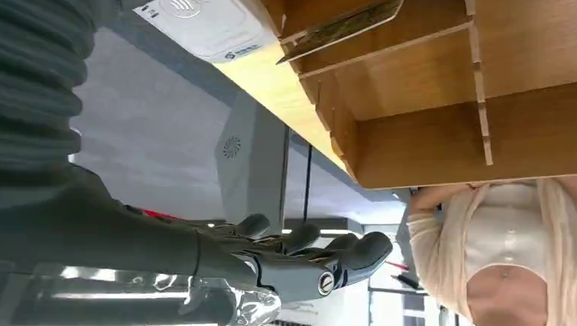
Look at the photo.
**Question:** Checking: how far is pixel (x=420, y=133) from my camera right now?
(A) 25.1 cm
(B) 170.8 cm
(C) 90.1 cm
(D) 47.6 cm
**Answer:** A

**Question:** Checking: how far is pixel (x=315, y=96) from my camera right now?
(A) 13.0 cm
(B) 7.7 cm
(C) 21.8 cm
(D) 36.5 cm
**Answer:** C

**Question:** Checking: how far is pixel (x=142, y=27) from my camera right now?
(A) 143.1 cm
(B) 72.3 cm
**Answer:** A

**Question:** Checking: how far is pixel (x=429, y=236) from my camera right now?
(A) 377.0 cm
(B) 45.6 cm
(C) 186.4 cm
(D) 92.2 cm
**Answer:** D

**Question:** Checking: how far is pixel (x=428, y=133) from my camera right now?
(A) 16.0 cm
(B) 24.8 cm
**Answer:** B

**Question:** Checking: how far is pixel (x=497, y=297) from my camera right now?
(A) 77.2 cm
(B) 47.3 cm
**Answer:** A

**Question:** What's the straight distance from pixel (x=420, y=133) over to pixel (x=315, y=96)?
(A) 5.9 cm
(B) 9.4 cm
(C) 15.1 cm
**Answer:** B

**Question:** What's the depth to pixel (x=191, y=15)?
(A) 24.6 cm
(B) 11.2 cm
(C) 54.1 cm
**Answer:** A

